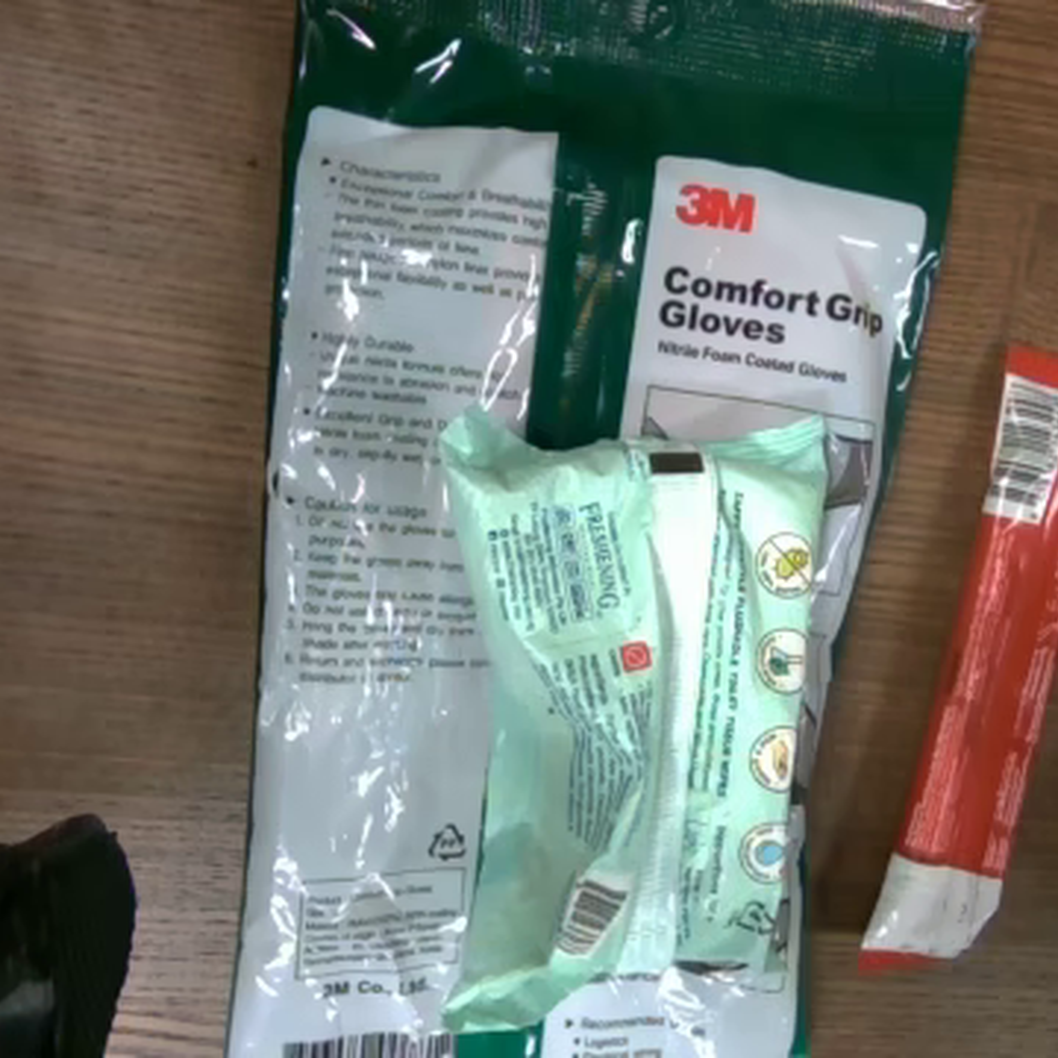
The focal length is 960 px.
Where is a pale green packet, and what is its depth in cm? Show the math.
Location: (633, 539)
Edges: (633, 441), (635, 970)
Size in the image = sqrt((635 - 633)**2 + (970 - 441)**2) = 529 px
True size ~ 10.8 cm
Distance from the camera = focal length * true size / size in the image = 960 * 10.8 / 529 = 19.6 cm
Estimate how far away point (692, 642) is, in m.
0.18
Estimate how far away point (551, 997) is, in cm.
18.9
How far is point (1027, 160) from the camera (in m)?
0.22
